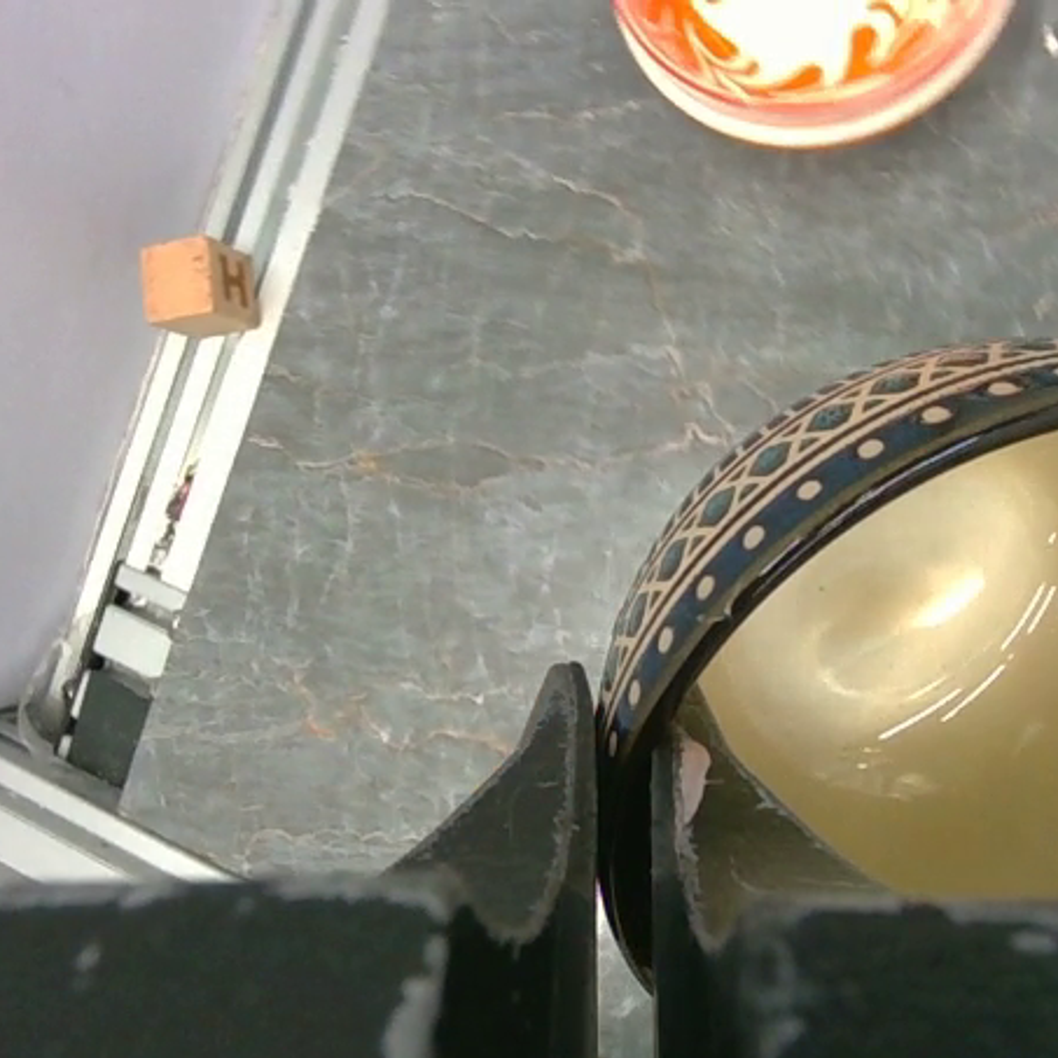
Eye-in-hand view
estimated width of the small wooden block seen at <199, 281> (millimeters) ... 42
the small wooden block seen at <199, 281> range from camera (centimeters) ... 37.5
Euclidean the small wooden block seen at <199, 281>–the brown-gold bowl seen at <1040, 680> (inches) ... 13.2
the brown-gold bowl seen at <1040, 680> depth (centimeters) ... 17.0
